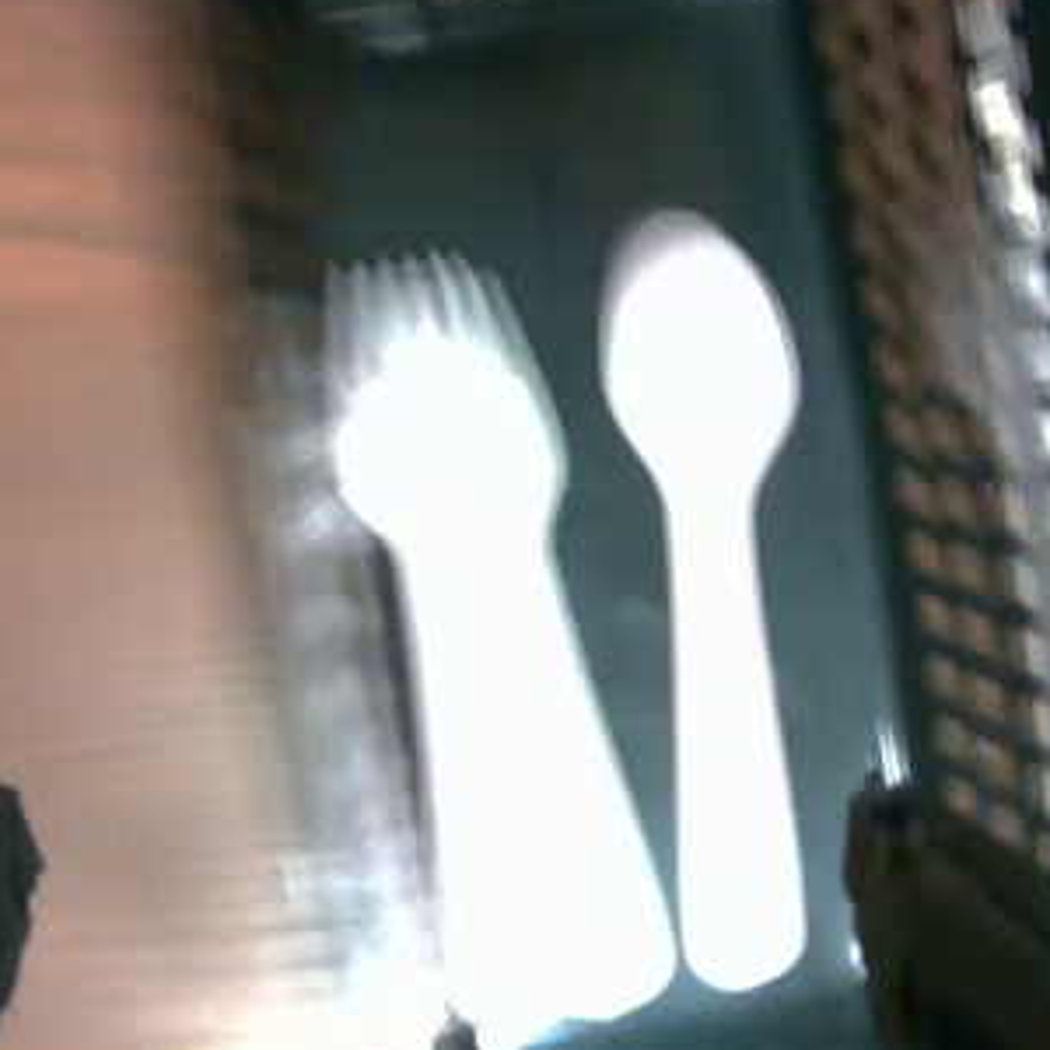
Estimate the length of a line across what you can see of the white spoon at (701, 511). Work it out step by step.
Actual size ≈ 16.6 cm
Edge pixels: (700, 218), (705, 981)
Apparent size = √((705 − 700)² + (981 − 218)²) = 763 px
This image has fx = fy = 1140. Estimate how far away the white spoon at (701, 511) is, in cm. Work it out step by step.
Depth = focal length × actual size / apparent size = 1140 × 16.6 / 763 = 24.8 cm
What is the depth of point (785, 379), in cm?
23.9
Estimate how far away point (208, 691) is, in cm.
24.6
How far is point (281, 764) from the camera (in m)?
0.25
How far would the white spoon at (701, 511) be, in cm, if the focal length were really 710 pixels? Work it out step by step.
Depth = focal length × actual size / apparent size = 710 × 16.6 / 763 = 15.4 cm
